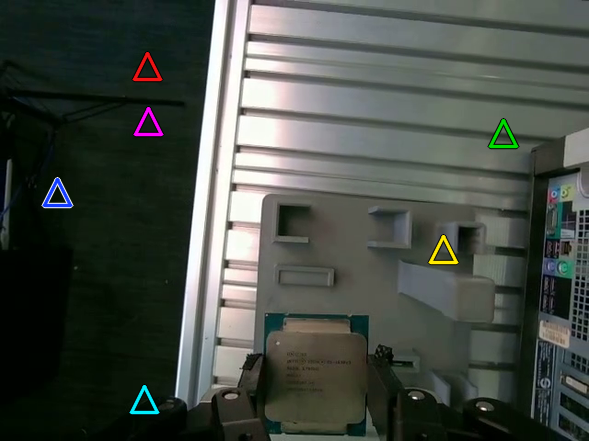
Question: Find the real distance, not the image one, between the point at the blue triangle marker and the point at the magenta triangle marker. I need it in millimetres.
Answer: 389

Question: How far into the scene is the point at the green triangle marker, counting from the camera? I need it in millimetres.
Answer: 379

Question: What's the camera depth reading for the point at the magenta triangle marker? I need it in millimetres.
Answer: 1217

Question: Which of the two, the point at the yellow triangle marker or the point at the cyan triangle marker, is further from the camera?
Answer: point at the cyan triangle marker

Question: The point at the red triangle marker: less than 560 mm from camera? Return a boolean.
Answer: false

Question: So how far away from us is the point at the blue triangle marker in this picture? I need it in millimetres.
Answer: 1214

